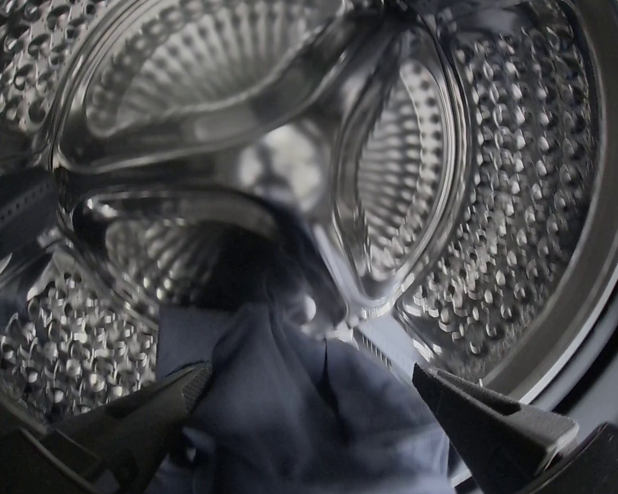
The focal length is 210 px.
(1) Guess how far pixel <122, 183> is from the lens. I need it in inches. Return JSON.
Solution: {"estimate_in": 6.7}
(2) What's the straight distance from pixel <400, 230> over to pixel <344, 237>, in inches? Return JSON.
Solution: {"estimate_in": 3.9}
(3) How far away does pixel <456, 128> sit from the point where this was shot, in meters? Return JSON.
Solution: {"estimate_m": 0.235}
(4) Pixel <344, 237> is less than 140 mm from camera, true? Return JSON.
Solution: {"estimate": false}
